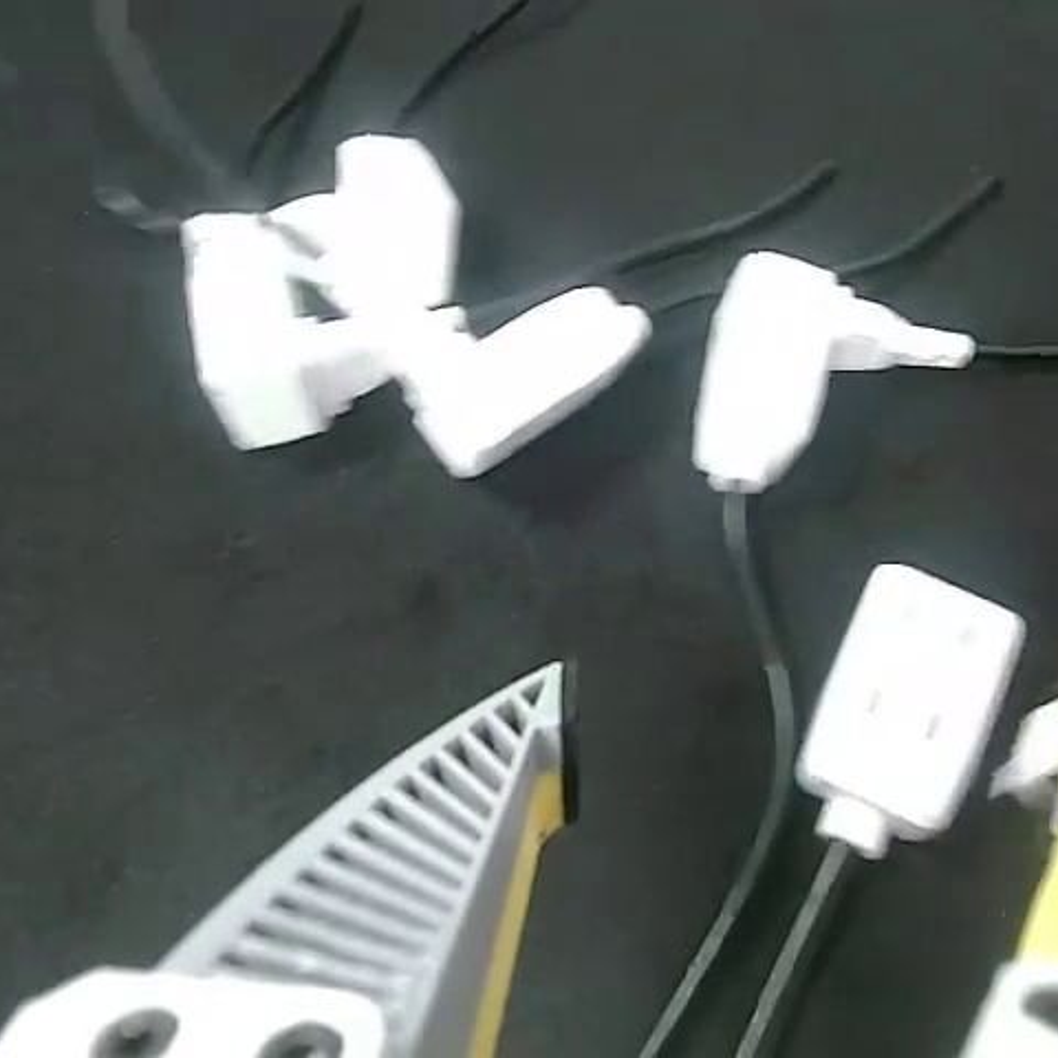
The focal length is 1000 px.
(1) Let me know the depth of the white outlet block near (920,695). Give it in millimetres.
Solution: Its depth is about 198 millimetres.
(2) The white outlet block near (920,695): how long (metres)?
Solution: It's about 0.056 metres long.
